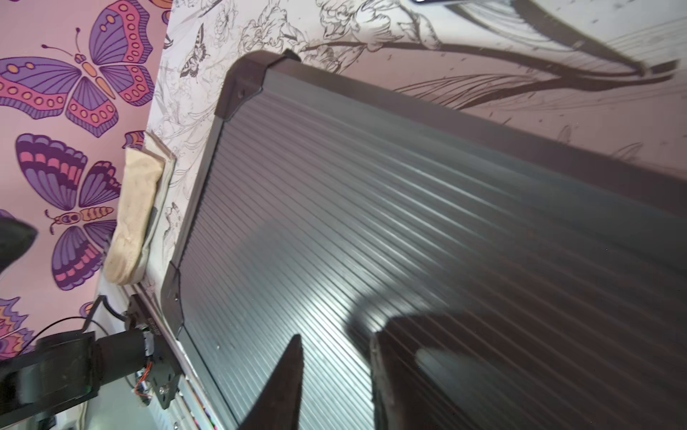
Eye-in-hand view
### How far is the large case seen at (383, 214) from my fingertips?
That's about 53 millimetres.

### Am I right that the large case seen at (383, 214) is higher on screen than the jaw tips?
Yes.

